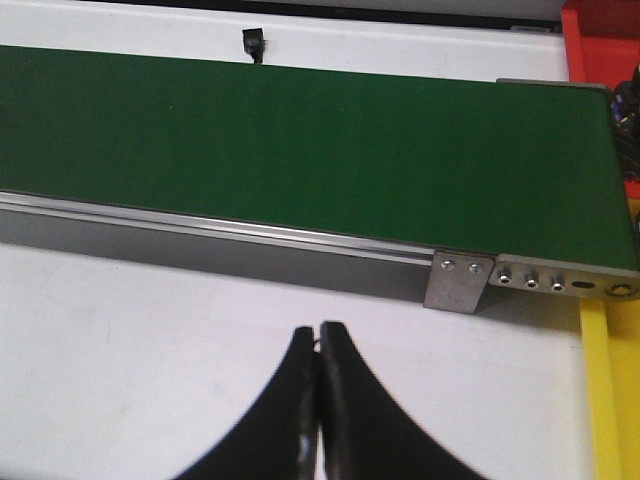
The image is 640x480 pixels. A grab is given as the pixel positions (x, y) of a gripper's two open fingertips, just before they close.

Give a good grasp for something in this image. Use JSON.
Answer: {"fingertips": [[235, 49], [274, 45]]}

